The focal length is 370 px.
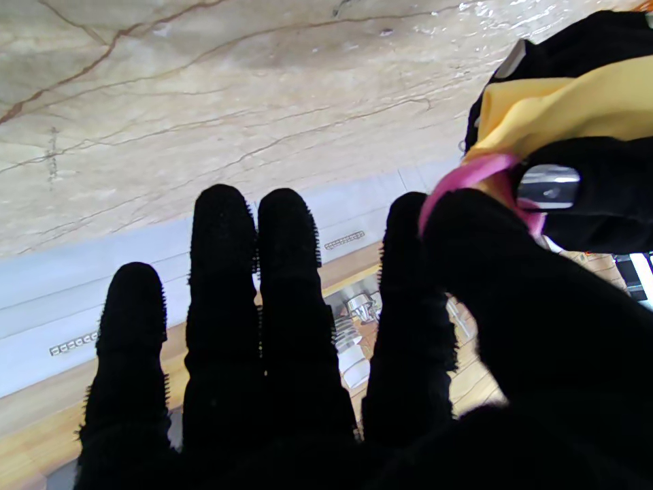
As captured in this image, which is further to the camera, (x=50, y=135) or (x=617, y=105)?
(x=50, y=135)

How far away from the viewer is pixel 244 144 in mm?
287

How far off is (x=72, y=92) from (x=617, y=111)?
0.20 metres

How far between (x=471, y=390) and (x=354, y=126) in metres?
0.43

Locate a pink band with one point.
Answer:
(475, 178)

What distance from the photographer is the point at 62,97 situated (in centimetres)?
15.3

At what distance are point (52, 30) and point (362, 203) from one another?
513mm

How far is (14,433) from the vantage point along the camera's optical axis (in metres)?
0.30

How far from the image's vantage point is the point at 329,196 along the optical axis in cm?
58.0

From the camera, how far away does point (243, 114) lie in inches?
9.38

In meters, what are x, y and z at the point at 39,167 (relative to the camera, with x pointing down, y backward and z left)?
(-0.045, -0.197, 0.164)

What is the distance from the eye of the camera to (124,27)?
0.13 m

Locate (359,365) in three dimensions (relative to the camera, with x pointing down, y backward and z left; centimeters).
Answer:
(15.8, -49.2, -4.2)

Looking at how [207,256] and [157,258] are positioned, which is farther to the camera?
[157,258]

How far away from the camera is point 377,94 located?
295 millimetres

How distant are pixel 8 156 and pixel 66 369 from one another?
24.8 cm

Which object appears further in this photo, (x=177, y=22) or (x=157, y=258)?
(x=157, y=258)

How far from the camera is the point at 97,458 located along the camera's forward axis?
8.4cm
